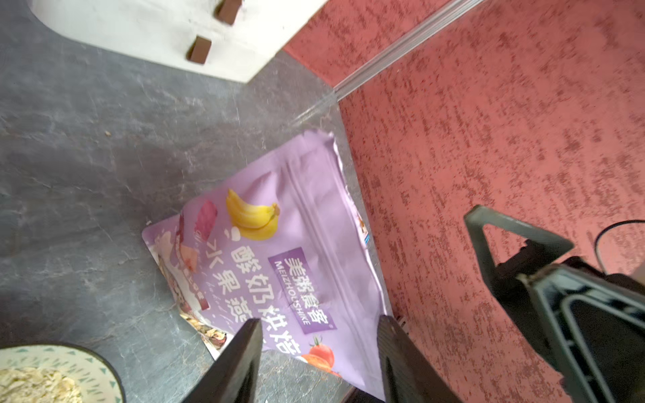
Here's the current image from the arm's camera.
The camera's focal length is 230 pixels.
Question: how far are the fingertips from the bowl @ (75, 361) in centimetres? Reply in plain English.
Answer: About 17.3 cm straight-line.

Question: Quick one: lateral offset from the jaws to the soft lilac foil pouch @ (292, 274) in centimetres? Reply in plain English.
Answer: It's 1.6 cm left.

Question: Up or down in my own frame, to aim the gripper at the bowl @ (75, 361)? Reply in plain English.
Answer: You'd move down.

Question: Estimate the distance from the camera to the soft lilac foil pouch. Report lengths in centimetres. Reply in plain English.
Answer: It's about 13.5 cm away.

